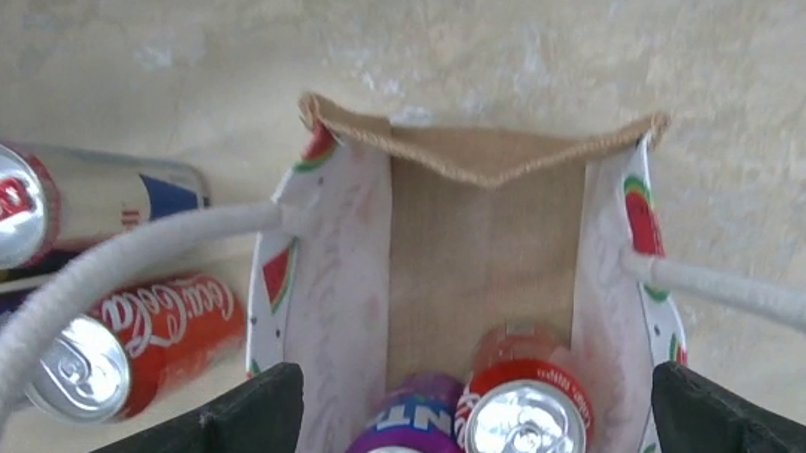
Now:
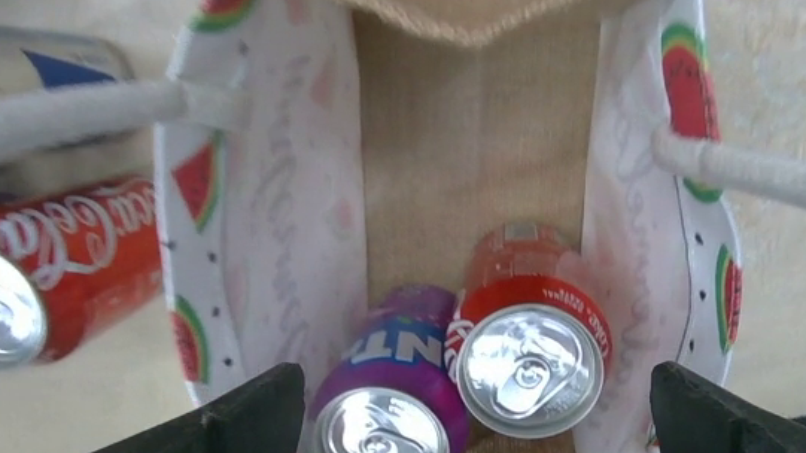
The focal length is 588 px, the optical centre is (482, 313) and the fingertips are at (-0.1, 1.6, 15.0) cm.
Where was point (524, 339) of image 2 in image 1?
[521, 410]
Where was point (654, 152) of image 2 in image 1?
[621, 264]
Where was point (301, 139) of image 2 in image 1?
[346, 246]
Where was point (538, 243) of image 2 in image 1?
[534, 337]
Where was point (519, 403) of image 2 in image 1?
out of view
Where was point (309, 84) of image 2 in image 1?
[356, 205]
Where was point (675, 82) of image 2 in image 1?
[634, 215]
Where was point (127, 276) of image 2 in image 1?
[191, 351]
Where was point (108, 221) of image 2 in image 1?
[181, 306]
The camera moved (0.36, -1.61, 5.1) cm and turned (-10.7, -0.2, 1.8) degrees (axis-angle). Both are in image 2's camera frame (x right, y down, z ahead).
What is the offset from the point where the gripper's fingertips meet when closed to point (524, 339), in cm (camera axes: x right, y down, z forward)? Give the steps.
Same point in image 1: (521, 410)
Lens distortion: small
Corrected for the turn = (521, 410) rotated by (10.7, 0.2, -1.8) degrees = (524, 298)
Disparity in y = 298 − 339 = -41 px
Pixels from centre = 298 − 313 = -15 px
Depth = (focal length × move down − pixels from centre × move ahead) / disparity = (588 × (-1.61) − (-15) × 5.1) / (-41) = (-946.68 − (-76.5)) / (-41) = -870.18 / (-41) = 21.2 cm
Right of the camera = (x − centre x) × depth / focal length = (524 − 482) × 21.2 / 588 = 1.5 cm
Down from the camera = (y − centre y) × depth / focal length = (339 − 313) × 21.2 / 588 = 0.9 cm
Offset = (right, down, depth) − fingertips = (1.5, 0.9, 21.2) − (-0.1, 1.6, 15.0) = (1.6, -0.7, 6.2) cm
Between the fingers? no
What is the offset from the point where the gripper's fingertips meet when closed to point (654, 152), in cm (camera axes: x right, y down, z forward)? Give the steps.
Same point in image 1: (621, 264)
Lens distortion: small
Corrected for the turn = (621, 264) rotated by (10.7, 0.2, -1.8) degrees = (625, 146)
Disparity in x = 625 − 654 = -29 px
Pixels from centre = 625 − 482 = 143 px
Depth = (focal length × move right − pixels from centre × move ahead) / disparity = (588 × 0.36 − 143 × 5.1) / (-29) = (211.68 − 729.3) / (-29) = -517.62 / (-29) = 17.8 cm
Right of the camera = (x − centre x) × depth / focal length = (654 − 482) × 17.8 / 588 = 5.2 cm
Down from the camera = (y − centre y) × depth / focal length = (152 − 313) × 17.8 / 588 = -4.9 cm
Offset = (right, down, depth) − fingertips = (5.2, -4.9, 17.8) − (-0.1, 1.6, 15.0) = (5.3, -6.5, 2.8) cm
Between the fingers? no
